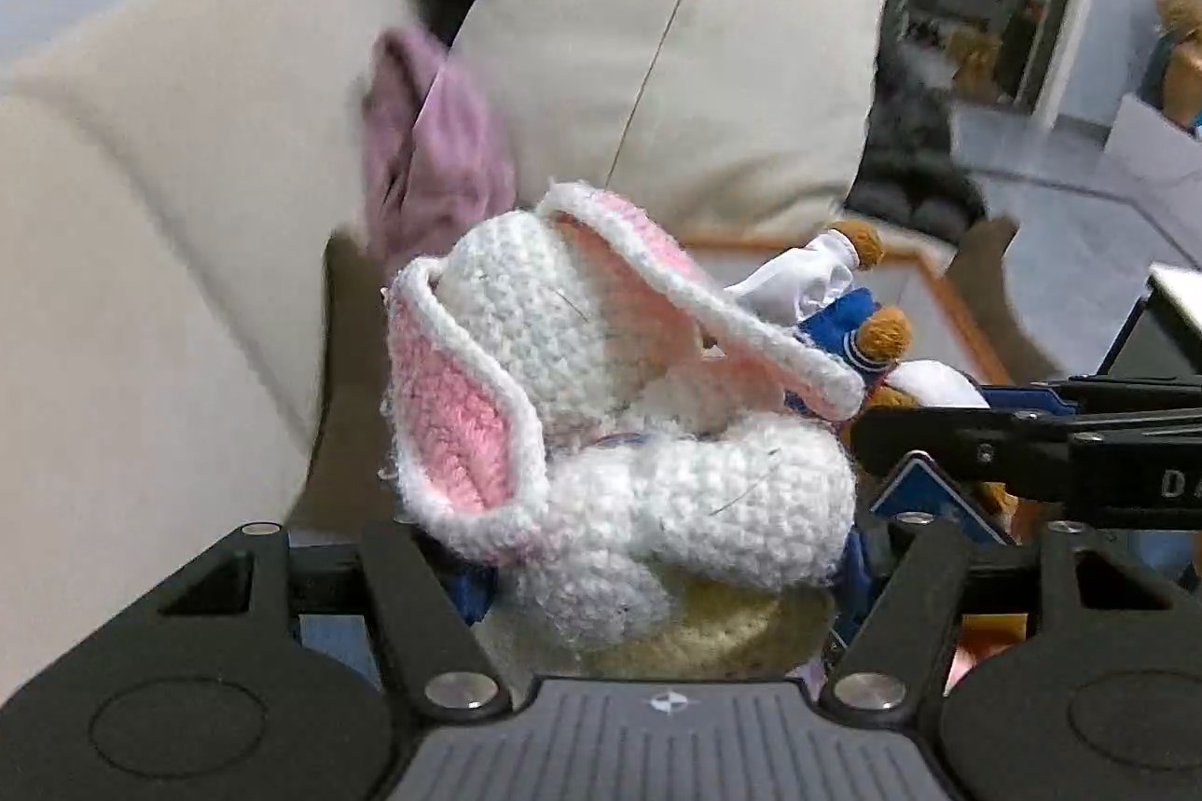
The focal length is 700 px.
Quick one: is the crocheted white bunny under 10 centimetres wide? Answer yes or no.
Yes.
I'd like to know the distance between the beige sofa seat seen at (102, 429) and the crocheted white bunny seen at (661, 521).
29.0 centimetres.
